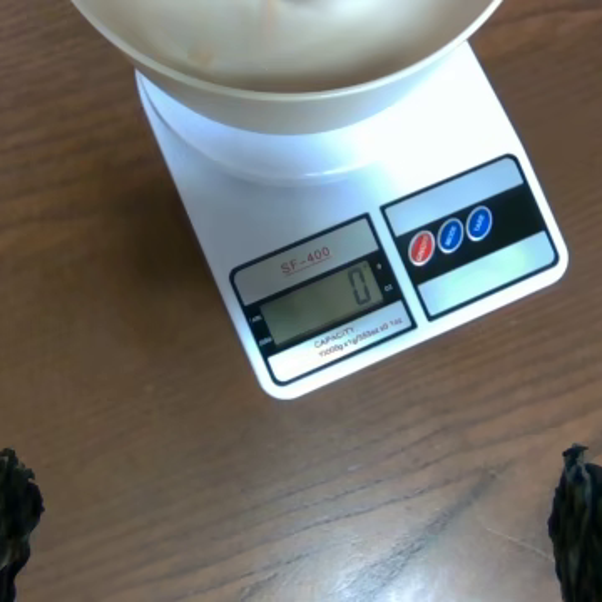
Are my fingertips within 400 mm of the red button?
[A] Yes
[B] No
A
What's the camera's distance to the white scale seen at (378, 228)?
[A] 1314 mm
[B] 240 mm
[C] 746 mm
[D] 424 mm
B
Gripper aimed at the white scale, within 20 mm?
[A] No
[B] Yes
A
